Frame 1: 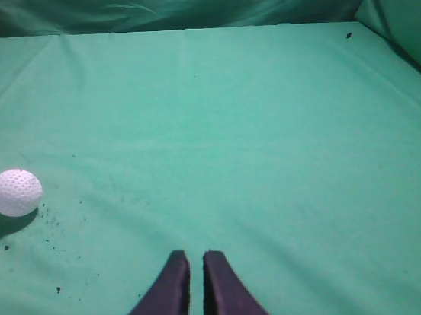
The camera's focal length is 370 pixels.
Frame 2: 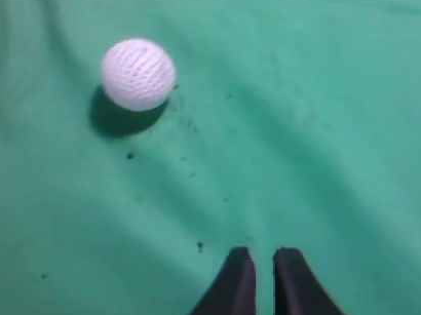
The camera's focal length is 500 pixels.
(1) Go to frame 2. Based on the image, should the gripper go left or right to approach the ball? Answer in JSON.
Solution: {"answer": "left"}
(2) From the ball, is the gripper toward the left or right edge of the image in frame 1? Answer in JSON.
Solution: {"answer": "right"}
